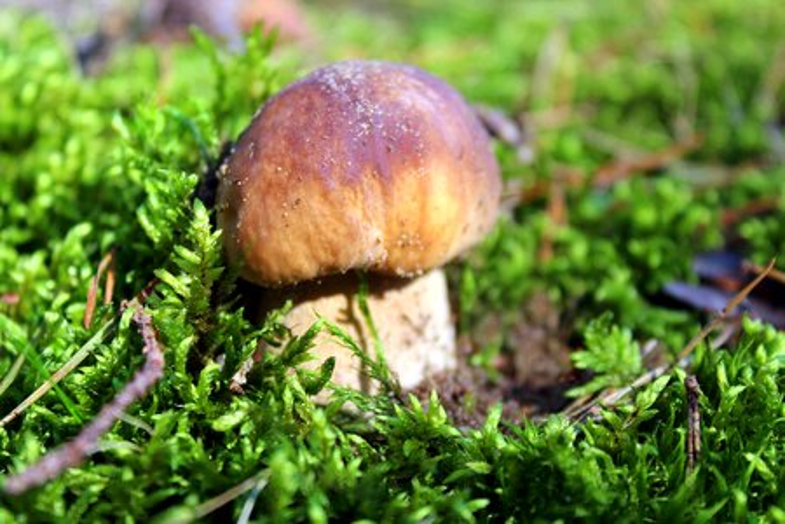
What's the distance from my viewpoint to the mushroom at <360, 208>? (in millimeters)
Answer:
202 millimeters
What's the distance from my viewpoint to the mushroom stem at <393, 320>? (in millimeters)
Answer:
229 millimeters
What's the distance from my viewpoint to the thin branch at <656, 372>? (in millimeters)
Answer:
218 millimeters
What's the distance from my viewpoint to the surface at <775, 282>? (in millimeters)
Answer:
255 millimeters
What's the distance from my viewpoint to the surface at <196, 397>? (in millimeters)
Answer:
197 millimeters
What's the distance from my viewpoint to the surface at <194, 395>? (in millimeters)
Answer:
197 millimeters
